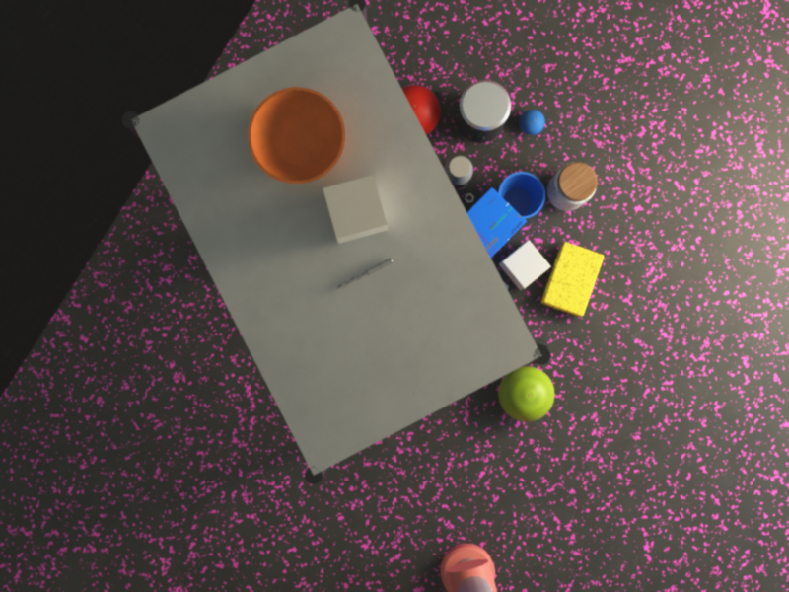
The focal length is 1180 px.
[request] What is the distance between the camera and the block located at (525, 265) in m? A rough figure will do.
[reply] ~1.8 m
[request] What is the distance between the camera and point (325, 183) in m? A rough figure will do.
[reply] ~1.2 m
[request] What is the distance between the camera and point (666, 199) in m? A rough figure will do.
[reply] ~1.8 m
[request] What is the distance between the camera and point (527, 198) in m? A rough figure will do.
[reply] ~1.8 m
